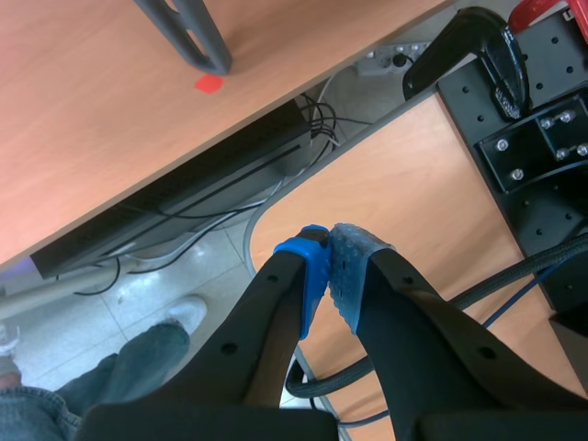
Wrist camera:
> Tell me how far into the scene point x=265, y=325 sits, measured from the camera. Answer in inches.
3.0 inches, roughly.
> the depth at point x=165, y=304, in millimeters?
Maybe 1069 millimeters.
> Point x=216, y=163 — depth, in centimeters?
Estimated at 51.8 centimeters.
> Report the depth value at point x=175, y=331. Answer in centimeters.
94.9 centimeters, roughly.
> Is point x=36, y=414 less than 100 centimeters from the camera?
Yes
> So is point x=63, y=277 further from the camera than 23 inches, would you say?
Yes
